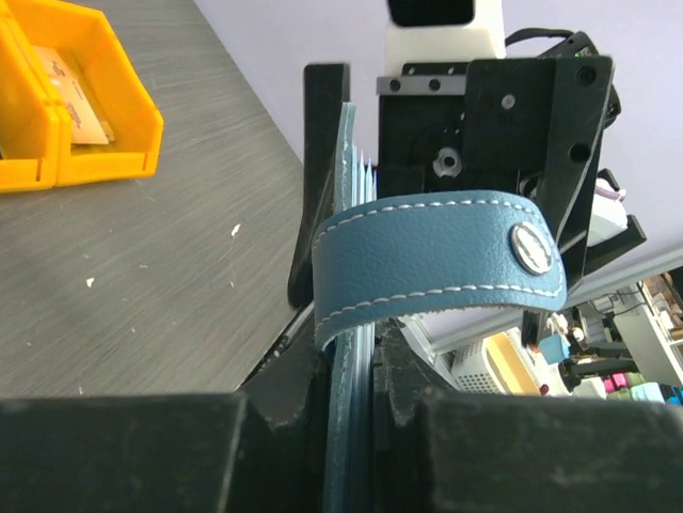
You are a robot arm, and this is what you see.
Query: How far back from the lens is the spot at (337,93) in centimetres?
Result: 22 cm
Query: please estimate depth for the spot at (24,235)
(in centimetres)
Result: 43 cm
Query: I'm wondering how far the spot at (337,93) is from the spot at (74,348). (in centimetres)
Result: 35 cm
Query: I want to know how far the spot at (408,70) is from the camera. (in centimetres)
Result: 23 cm
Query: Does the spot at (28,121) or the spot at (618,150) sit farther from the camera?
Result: the spot at (618,150)
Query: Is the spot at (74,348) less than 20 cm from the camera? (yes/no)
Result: no
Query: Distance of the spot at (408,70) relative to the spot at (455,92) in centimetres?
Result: 3 cm
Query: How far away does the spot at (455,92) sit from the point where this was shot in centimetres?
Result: 22 cm
